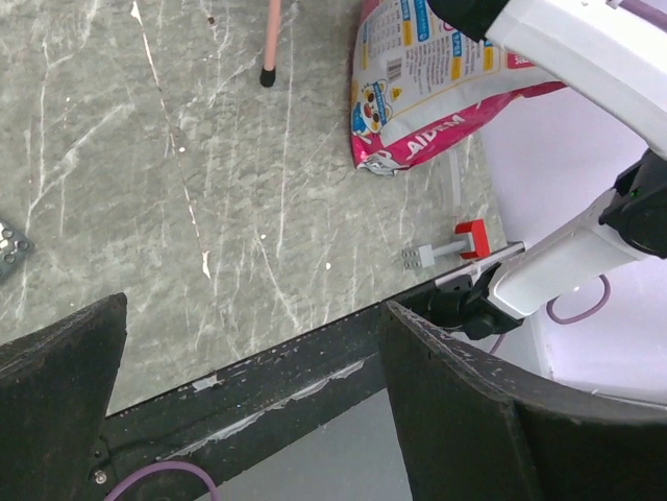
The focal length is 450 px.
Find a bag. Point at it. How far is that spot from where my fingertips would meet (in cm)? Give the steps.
Where the fingertips would meet: at (251, 306), depth ≈ 14.9 cm
Bag: at (435, 82), depth ≈ 50.8 cm
Ahead = object depth - fingertip depth = 50.8 - 14.9 = 35.9 cm
Right of the fingertips ≈ 19.4 cm
Down from the fingertips ≈ -21.1 cm
Total distance = sqrt(ahead^2 + right^2 + down^2) = sqrt(35.9^2 + 19.4^2 + (-21.1)^2) = 45.9 cm
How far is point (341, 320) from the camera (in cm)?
61.5
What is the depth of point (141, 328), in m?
0.476
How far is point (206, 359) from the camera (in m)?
0.510
